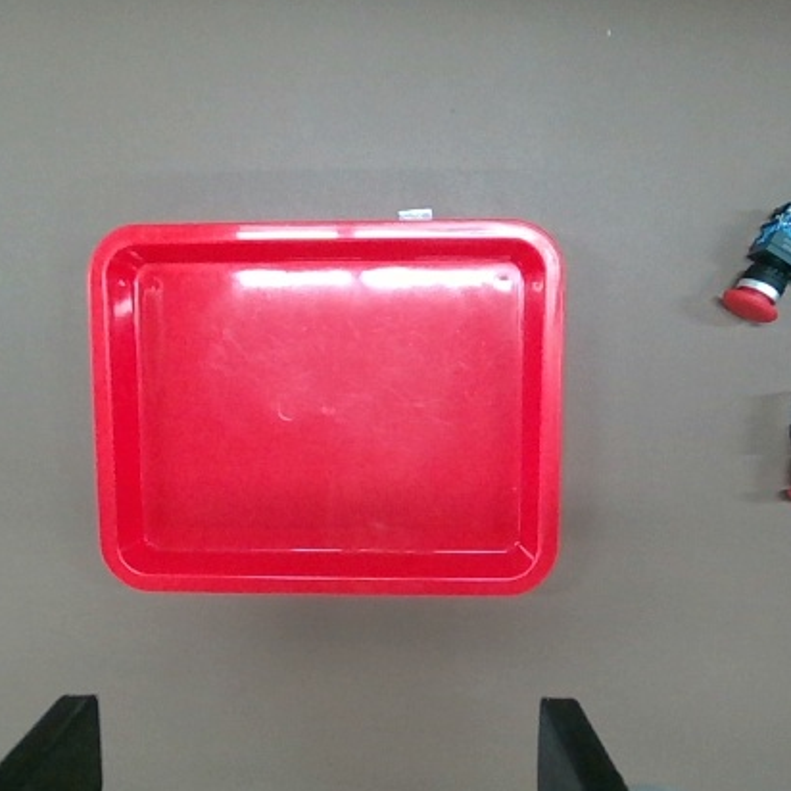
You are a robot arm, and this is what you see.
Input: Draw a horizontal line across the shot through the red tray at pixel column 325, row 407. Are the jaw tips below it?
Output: yes
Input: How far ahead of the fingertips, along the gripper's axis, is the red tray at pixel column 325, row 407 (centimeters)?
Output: 41.0
